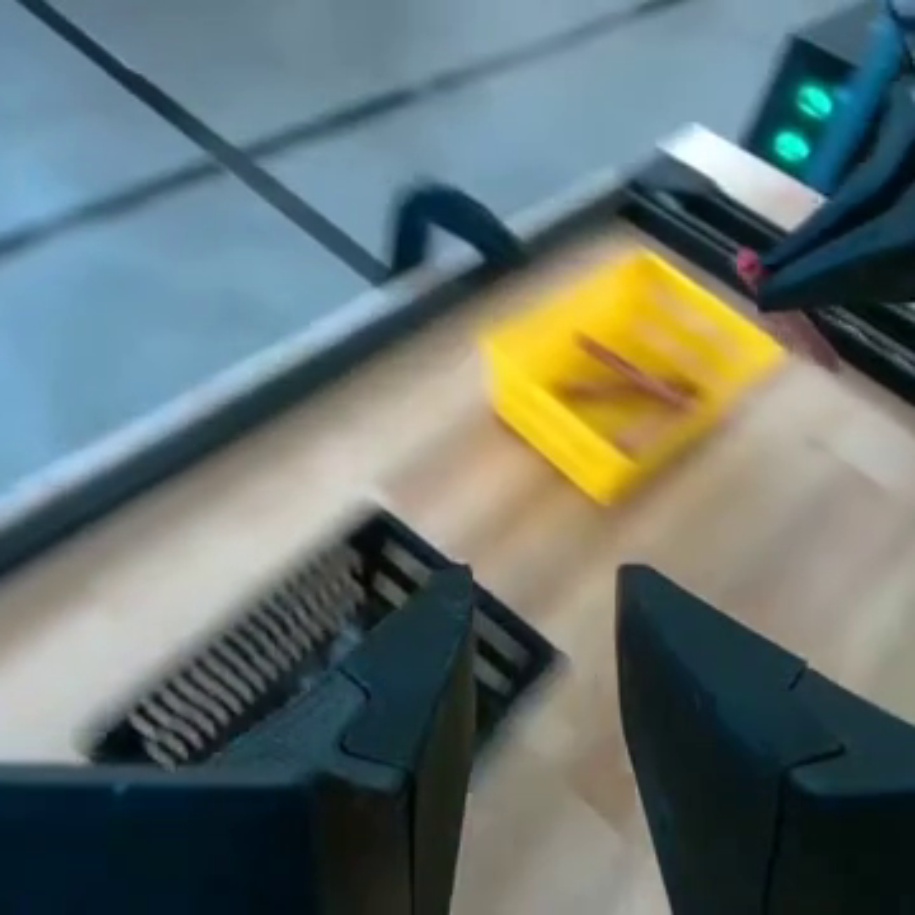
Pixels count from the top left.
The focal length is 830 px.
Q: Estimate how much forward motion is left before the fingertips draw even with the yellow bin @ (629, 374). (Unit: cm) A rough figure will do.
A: Measured along the approach axis, the fingertips are short of the yellow bin @ (629, 374) by 41 cm.
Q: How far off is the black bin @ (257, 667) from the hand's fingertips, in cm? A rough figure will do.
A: The separation between the fingertips and the black bin @ (257, 667) measures 28 cm.
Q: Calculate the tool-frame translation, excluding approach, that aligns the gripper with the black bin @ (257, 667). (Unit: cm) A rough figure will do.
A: The sideways and vertical offset from the gripper's axis to the black bin @ (257, 667) is 11 cm left and 15 cm down.
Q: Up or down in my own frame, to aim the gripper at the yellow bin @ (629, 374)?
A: For pointing at the yellow bin @ (629, 374), the required vertical shift in the end effector's frame is down.
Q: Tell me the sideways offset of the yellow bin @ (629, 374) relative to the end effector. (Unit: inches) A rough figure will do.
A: Taken left-right from the claw, the yellow bin @ (629, 374) is located 3 in right.
